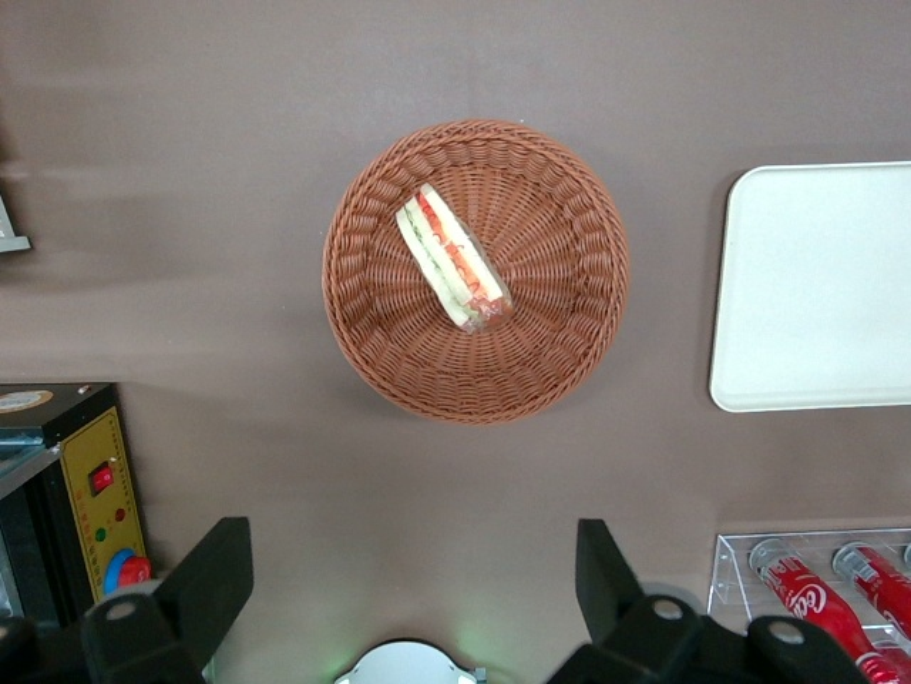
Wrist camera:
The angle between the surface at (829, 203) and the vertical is 90°.
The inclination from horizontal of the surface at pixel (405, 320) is 1°.
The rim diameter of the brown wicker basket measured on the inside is 27.4 cm.
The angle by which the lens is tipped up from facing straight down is 16°.
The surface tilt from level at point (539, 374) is 47°.
